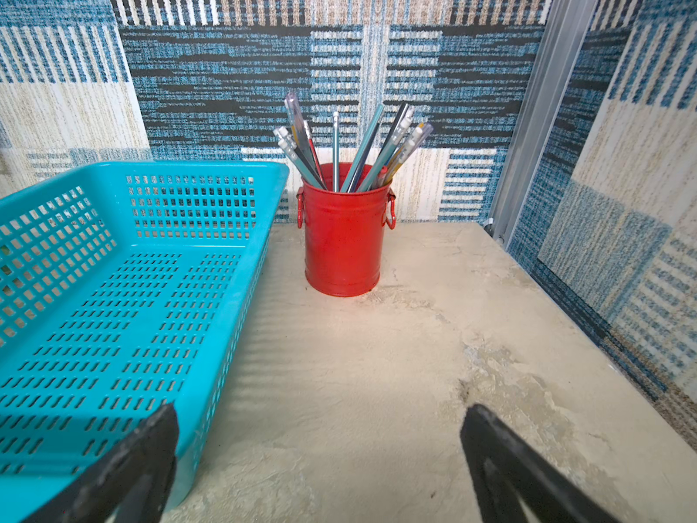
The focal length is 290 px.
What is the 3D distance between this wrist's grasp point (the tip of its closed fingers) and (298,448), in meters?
0.131

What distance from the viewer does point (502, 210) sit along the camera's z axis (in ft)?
1.652

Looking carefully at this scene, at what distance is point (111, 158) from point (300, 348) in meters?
0.434

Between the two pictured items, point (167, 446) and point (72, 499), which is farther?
point (167, 446)

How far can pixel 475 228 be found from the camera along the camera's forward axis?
489 mm

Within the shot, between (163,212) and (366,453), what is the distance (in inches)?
14.47

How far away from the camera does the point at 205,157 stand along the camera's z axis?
445 millimetres

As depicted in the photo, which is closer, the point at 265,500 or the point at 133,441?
the point at 133,441

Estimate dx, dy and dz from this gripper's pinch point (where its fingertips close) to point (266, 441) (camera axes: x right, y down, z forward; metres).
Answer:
(-0.050, 0.068, 0.108)

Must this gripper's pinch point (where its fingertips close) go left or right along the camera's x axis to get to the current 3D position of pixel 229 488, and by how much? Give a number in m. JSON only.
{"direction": "left", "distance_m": 0.069}

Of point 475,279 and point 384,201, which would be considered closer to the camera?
point 384,201

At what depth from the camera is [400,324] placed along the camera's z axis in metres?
0.313

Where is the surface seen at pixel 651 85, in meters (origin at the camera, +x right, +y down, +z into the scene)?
(0.278, -0.151, 0.295)

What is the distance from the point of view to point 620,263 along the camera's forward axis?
32.9 cm

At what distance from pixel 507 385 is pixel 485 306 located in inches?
3.80

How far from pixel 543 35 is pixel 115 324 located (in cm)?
59.5

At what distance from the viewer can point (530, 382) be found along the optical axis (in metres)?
0.273

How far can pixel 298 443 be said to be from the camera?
0.672 ft

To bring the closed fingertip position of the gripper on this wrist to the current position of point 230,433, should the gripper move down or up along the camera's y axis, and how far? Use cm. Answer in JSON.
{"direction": "down", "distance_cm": 6.5}

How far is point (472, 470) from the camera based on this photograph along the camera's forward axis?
9.4cm

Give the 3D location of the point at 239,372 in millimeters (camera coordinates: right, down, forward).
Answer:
(-95, 89, 245)

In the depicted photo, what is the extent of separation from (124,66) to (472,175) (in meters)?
0.534

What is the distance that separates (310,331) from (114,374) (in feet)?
0.568

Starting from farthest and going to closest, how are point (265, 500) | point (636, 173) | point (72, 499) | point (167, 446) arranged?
point (636, 173), point (265, 500), point (167, 446), point (72, 499)

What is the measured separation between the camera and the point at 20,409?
20.5 cm

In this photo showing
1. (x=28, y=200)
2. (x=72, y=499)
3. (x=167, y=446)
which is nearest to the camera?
(x=72, y=499)

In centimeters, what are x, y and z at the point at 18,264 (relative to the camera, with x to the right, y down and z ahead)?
(-31.5, 0.3, 25.2)
